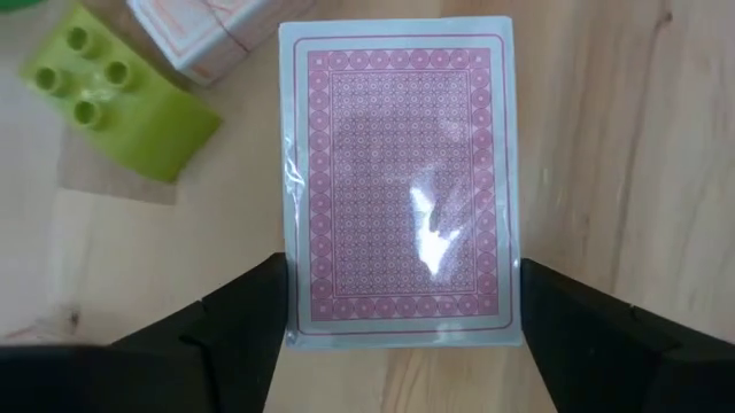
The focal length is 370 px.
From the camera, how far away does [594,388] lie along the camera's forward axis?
0.072 m

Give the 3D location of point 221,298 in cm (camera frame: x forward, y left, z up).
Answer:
(7.6, 3.0, -1.9)

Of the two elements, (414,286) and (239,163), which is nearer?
(414,286)

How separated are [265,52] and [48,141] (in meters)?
0.090

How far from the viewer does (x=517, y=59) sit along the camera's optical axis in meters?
0.133

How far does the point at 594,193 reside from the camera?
133mm

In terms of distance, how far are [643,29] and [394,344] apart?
13.8 centimetres

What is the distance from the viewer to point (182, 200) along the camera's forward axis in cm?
13.9

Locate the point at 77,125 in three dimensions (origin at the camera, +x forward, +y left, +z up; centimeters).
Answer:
(11.5, 9.0, 2.5)

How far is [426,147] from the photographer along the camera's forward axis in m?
0.101

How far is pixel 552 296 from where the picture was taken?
8.5 cm

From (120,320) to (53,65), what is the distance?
0.299 ft

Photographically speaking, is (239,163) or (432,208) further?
(239,163)

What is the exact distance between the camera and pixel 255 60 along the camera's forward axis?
136 millimetres

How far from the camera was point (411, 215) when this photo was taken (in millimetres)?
100

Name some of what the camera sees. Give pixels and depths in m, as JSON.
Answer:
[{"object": "pink-backed card pack", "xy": [400, 182], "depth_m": 0.101}, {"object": "lime studded brick", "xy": [113, 108], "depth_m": 0.118}]

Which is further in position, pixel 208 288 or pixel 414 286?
pixel 208 288

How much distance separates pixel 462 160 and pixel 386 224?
0.027 m
